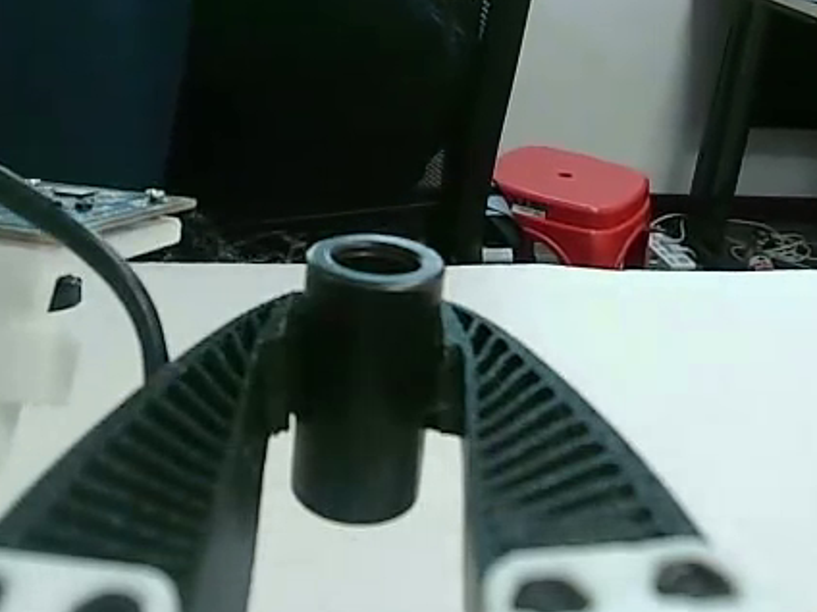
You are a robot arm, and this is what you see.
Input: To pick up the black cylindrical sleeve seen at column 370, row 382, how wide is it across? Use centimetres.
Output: 2.2
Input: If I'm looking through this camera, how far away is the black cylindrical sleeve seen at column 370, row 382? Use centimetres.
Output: 12.8
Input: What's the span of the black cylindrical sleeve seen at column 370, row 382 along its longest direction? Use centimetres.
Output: 4.5
